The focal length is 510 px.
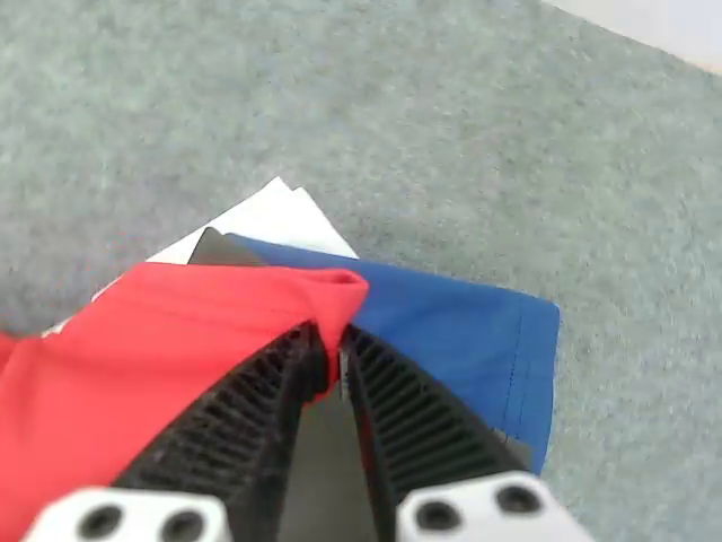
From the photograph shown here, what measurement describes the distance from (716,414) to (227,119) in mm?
347

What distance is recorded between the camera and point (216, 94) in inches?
9.98

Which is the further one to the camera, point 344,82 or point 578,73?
point 578,73

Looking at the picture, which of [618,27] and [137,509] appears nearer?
[137,509]

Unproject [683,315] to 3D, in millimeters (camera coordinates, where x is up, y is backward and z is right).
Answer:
(-33, -329, 209)

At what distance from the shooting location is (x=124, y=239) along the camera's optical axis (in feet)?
0.760

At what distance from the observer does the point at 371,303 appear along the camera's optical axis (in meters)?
0.233

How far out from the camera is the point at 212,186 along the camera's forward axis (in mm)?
247

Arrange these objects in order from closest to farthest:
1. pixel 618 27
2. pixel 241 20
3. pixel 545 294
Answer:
1. pixel 241 20
2. pixel 545 294
3. pixel 618 27

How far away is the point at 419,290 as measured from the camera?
0.240 metres

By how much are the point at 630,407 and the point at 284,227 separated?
231 millimetres

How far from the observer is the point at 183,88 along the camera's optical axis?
0.249 meters

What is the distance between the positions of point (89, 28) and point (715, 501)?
44.2 cm

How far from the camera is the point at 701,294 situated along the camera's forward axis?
0.336 meters

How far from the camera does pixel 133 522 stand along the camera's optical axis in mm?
71

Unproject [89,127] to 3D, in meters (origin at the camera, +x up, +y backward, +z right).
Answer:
(0.062, -0.234, -0.120)

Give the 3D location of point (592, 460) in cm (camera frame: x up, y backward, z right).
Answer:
(-11.2, -29.4, 13.6)

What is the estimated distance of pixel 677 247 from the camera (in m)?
0.334

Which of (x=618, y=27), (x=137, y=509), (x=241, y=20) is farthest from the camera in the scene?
(x=618, y=27)

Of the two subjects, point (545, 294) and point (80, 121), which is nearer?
point (80, 121)

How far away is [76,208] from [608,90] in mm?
318

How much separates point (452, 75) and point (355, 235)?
4.49 inches

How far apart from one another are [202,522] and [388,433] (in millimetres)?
35
